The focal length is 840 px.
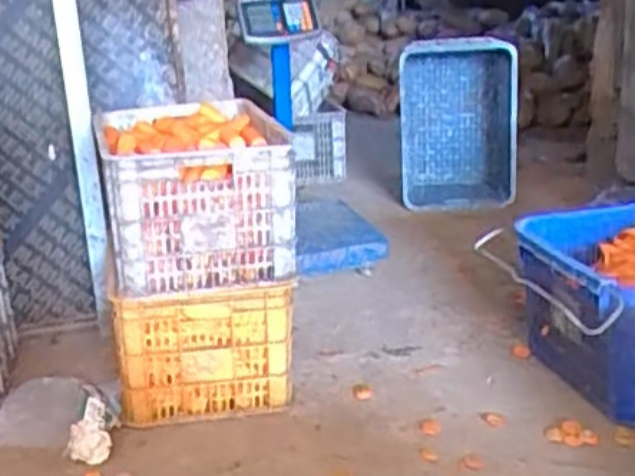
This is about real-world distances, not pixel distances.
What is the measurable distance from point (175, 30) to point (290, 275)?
0.945m

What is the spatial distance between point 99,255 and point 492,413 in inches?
38.80

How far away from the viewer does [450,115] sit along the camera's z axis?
2641 millimetres

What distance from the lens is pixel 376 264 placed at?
211.7 cm

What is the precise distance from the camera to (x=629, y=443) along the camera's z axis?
146.0 centimetres

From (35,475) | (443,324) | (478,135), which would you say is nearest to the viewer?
(35,475)

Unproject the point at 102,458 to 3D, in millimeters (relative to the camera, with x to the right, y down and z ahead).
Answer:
(-385, 394, 1502)

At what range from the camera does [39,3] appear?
6.988ft

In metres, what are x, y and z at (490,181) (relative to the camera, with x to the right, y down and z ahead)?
(0.555, -0.181, 2.710)

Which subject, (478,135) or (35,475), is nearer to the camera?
(35,475)

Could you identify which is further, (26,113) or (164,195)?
(26,113)

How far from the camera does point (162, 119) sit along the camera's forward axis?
1926 millimetres

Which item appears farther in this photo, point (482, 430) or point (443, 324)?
point (443, 324)

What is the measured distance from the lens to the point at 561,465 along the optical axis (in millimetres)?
1433

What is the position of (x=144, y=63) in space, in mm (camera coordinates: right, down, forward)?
(-454, -456, 2200)

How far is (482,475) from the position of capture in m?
1.401

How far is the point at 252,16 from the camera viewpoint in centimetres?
260.5

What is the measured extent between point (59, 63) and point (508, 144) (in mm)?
1345

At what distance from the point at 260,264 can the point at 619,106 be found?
1.225m

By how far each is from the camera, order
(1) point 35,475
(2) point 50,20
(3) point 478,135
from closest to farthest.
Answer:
(1) point 35,475
(2) point 50,20
(3) point 478,135

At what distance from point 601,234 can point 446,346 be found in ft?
1.297

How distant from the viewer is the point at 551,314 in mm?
1588

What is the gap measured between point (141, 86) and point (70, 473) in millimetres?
1070
